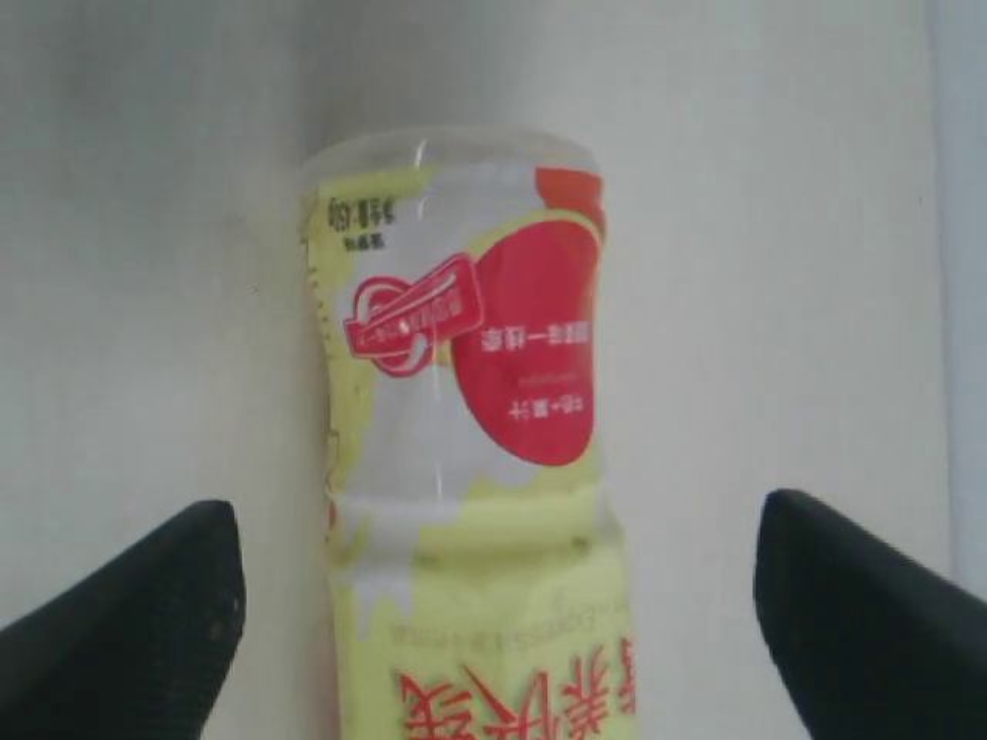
fingertip centering move for the bottle at 469,463 (inches)	left by 0.2, up by 0.2
